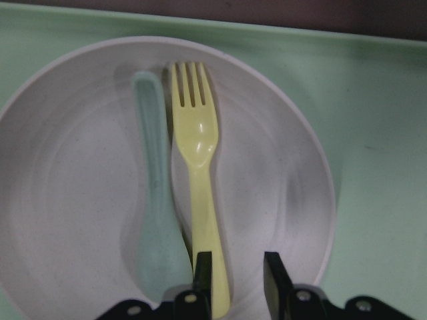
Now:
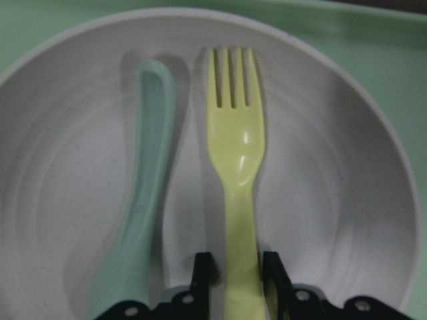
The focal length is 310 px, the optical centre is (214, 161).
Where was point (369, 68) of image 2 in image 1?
[297, 74]
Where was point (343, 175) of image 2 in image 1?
[281, 157]
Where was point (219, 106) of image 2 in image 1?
[182, 105]
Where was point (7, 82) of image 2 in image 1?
[25, 91]
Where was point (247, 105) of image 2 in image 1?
[203, 104]
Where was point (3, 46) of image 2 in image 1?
[20, 65]
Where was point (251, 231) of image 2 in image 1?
[211, 202]
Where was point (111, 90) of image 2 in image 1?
[101, 95]
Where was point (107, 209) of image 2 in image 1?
[100, 187]
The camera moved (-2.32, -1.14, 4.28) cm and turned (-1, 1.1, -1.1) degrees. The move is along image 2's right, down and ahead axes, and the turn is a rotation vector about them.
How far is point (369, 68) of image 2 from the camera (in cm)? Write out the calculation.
In image 1: (297, 74)
Lens distortion: small
Corrected for the turn = (297, 74) rotated by (1, -1.1, 1.1) degrees = (293, 70)
Parallax in x = 293 - 369 = -76 px
Pixels from centre = 293 - 214 = 79 px
Depth = (focal length · move right - pixels from centre · move ahead) / parallax = (310 · (-2.32) - 79 · 4.28) / (-76) = (-719.2 - 338.12) / (-76) = -1057.32 / (-76) = 13.9 cm
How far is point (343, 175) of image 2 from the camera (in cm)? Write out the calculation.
In image 1: (281, 157)
Lens distortion: small
Corrected for the turn = (281, 157) rotated by (1, -1.1, 1.1) degrees = (275, 153)
Parallax in x = 275 - 343 = -68 px
Pixels from centre = 275 - 214 = 61 px
Depth = (focal length · move right - pixels from centre · move ahead) / parallax = (310 · (-2.32) - 61 · 4.28) / (-68) = (-719.2 - 261.08) / (-68) = -980.28 / (-68) = 14.4 cm
